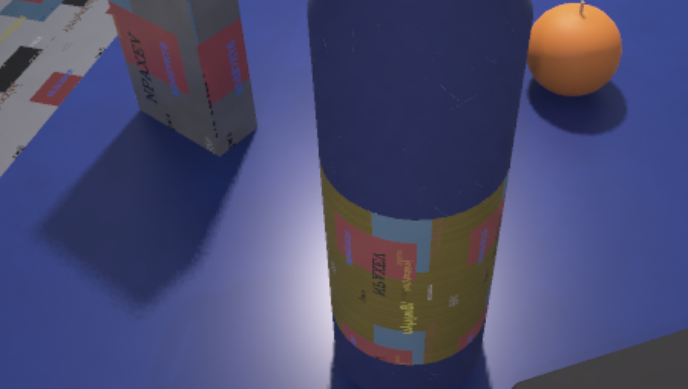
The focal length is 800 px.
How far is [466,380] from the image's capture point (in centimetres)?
45.8

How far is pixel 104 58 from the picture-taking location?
678 mm

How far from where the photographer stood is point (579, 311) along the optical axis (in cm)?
48.7

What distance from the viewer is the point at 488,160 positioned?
325 mm

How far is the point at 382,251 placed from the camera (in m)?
0.357

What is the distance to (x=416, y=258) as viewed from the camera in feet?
1.167

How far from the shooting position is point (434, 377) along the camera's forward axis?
0.433m

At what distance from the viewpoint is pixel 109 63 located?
0.674 meters
